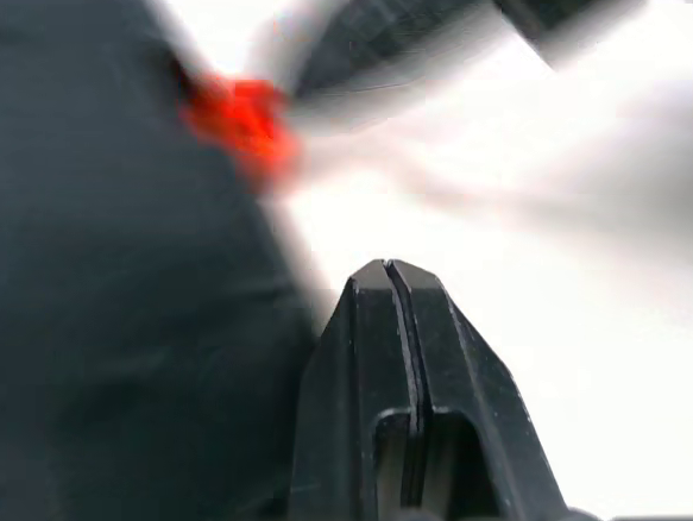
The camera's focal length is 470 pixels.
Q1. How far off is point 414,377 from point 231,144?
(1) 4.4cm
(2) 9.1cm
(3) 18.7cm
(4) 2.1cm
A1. 2

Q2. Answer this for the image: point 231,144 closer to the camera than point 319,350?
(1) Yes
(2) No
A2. 2

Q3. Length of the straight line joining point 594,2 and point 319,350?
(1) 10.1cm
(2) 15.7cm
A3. 1

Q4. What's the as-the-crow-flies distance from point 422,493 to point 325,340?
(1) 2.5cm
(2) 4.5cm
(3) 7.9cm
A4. 1

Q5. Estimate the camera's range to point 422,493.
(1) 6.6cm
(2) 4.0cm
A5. 1

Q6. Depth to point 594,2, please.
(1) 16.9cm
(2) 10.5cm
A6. 2

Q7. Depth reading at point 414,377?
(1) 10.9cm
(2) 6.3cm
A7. 2

